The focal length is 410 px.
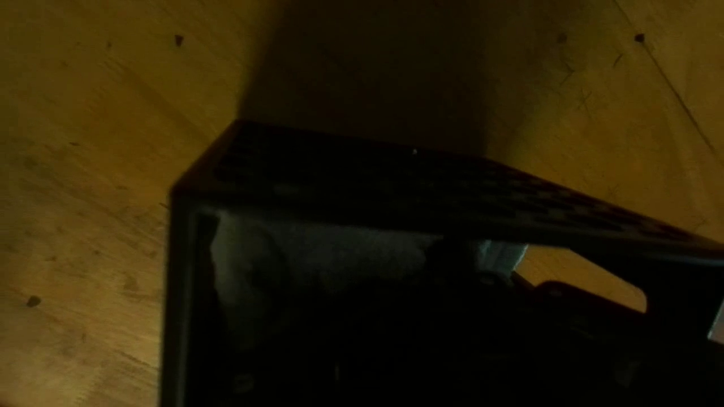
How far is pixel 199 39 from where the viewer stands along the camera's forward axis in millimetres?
183

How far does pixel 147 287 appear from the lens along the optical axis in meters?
0.212

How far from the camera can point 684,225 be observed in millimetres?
273

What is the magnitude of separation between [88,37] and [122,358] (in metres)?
0.159

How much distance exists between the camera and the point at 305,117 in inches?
7.98

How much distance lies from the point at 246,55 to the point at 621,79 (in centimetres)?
20.2

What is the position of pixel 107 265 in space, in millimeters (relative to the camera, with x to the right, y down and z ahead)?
(-126, 30, 204)

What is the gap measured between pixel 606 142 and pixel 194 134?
22.6 cm

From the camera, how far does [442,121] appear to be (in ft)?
0.714

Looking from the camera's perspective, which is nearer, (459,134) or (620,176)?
(459,134)

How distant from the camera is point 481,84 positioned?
0.216 meters

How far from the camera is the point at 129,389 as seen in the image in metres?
0.226

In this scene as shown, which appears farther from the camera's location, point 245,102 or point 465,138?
point 465,138

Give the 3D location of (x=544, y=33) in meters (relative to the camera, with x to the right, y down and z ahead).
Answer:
(0.094, -0.090, 0.215)

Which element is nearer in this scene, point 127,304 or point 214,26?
point 214,26

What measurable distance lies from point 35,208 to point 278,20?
0.460 ft

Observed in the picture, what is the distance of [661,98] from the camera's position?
0.241 metres
